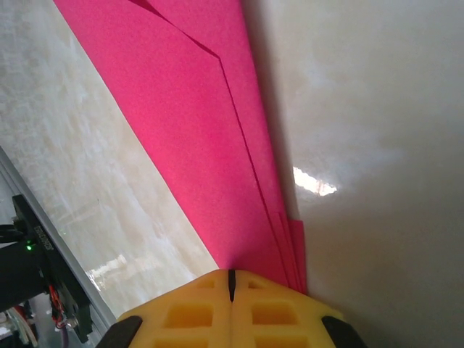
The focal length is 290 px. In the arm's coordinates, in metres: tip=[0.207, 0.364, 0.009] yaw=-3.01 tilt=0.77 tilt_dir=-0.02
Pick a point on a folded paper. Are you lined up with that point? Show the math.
Folded paper: at (196, 130)
Spot straight below the gripper: (239, 281)
Error right in the picture: about -0.014 m
Error up in the picture: about 0.049 m
Picture right, in the arm's axes = (cos(yaw), sin(yaw)) = (cos(-3.01), sin(-3.01)) = (-0.991, -0.131)
Picture up, in the arm's axes = (-sin(yaw), cos(yaw)) = (0.131, -0.991)
Move = error right * picture right + error up * picture up = -0.014 * (-0.991, -0.131) + 0.049 * (0.131, -0.991) = (0.020, -0.047) m
Target = tip + move = (0.207, 0.364) + (0.020, -0.047) = (0.227, 0.317) m
Length of the move = sqrt(0.020^2 + (-0.047)^2) = 0.051 m
Lined up (within 0.02 m)? 0.051 >= 0.02, so no
